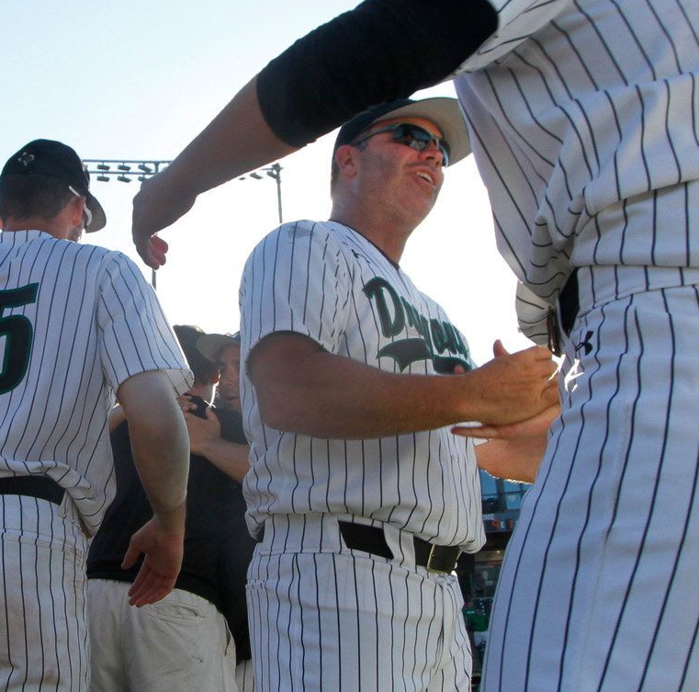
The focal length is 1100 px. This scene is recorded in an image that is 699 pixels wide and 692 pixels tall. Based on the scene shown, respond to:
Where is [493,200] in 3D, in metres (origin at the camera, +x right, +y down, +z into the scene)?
(0.25, -0.26, 1.92)

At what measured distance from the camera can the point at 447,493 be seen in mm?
2870

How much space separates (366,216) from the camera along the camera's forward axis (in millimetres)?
3461

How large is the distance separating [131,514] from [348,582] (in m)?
2.21

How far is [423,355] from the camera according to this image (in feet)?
10.1

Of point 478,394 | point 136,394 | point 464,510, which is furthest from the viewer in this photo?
point 136,394

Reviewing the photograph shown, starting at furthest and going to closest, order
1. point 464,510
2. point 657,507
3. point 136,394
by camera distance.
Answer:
1. point 136,394
2. point 464,510
3. point 657,507

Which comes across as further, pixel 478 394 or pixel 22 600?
pixel 22 600

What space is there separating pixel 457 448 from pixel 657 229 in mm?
1562

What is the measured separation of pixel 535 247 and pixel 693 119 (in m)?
0.33

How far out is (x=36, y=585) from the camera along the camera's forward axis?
316 cm

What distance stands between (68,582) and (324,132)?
208 cm

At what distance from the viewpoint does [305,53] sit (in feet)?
5.21

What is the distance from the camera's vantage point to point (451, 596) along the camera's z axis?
293 centimetres

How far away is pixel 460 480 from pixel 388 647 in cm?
53

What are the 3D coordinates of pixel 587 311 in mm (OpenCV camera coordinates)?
(356, -52, 1637)

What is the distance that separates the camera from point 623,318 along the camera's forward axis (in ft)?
5.00

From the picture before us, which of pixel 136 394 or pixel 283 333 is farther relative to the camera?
pixel 136 394

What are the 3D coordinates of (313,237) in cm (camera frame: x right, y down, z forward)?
(-10, -30, 306)

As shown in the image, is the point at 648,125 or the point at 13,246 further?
the point at 13,246

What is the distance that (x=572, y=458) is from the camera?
1498 mm

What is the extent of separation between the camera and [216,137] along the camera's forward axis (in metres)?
1.63

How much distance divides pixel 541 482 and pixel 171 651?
3.23m
